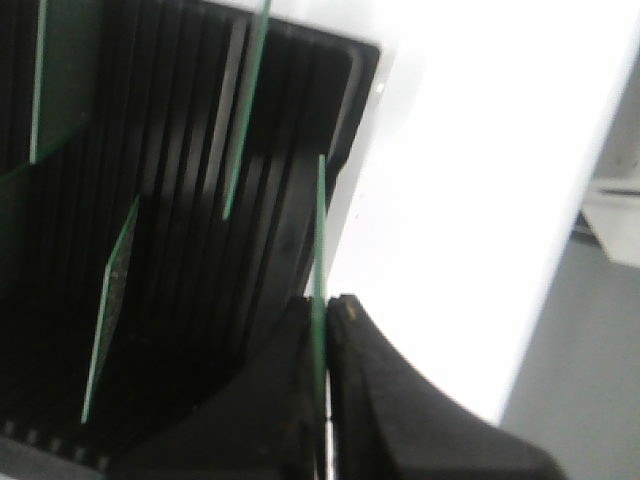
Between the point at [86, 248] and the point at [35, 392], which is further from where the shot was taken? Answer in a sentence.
Between the point at [35, 392] and the point at [86, 248], the one lying at greater depth is the point at [86, 248].
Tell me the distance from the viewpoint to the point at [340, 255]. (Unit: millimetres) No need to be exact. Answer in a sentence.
From the look of it, the point at [340, 255] is 242 millimeters from the camera.
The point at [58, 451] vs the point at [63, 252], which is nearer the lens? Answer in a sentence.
Checking the point at [58, 451] against the point at [63, 252], the one with less depth is the point at [58, 451].
